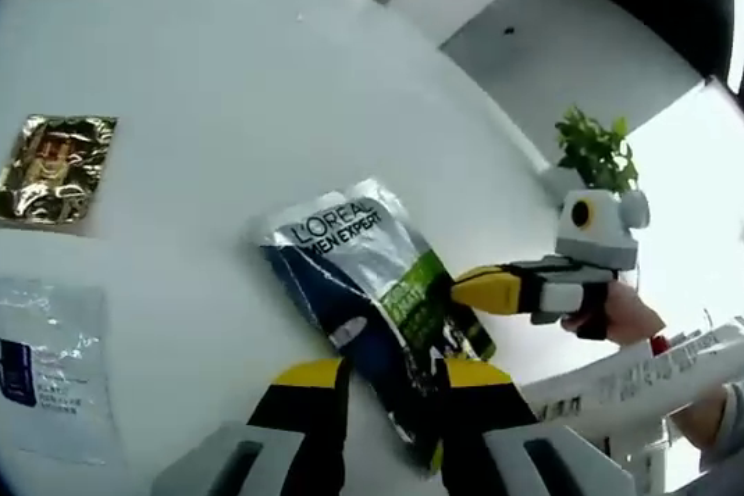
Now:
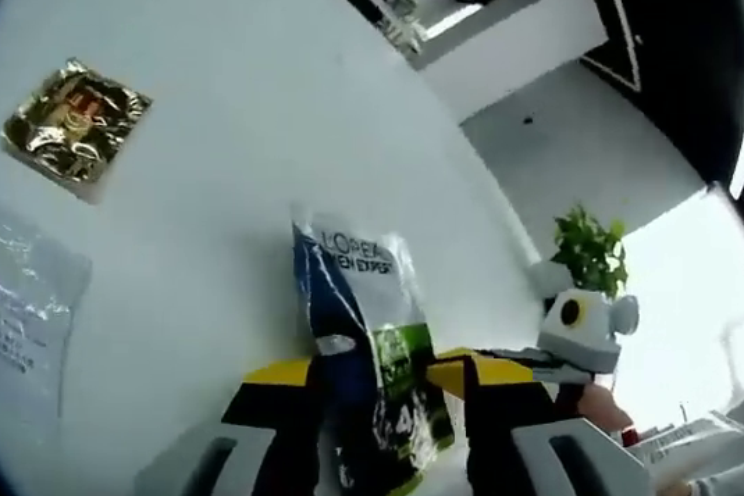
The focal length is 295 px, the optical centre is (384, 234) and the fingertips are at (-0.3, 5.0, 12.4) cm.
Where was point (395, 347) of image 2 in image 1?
[406, 298]
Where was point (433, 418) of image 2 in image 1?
[469, 336]
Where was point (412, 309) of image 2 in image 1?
[412, 242]
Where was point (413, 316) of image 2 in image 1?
[416, 248]
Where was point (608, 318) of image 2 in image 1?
[619, 215]
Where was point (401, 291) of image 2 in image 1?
[395, 230]
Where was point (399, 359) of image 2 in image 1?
[414, 305]
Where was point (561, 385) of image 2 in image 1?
[584, 285]
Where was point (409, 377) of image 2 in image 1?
[431, 314]
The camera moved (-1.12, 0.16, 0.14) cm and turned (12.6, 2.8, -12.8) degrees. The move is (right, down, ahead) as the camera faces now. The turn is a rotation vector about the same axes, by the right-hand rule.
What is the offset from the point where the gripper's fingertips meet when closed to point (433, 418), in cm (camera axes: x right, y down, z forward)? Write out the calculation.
Match in image 1: (469, 336)
Lens distortion: too large to triangulate
Depth ≈ 15.4 cm
Right of the camera ≈ 3.0 cm
Down from the camera ≈ 11.3 cm
Offset = (right, down, depth) - fingertips = (3.0, 11.3, 15.4) - (-0.3, 5.0, 12.4) = (3.3, 6.3, 3.0) cm
Between the fingers? no
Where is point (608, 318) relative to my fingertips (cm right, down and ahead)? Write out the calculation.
Match in image 1: (619, 215)
Lens distortion: too large to triangulate
Depth ≈ 18.6 cm
Right of the camera ≈ 18.7 cm
Down from the camera ≈ 7.0 cm
Offset = (right, down, depth) - fingertips = (18.7, 7.0, 18.6) - (-0.3, 5.0, 12.4) = (19.0, 2.0, 6.2) cm
Between the fingers? no
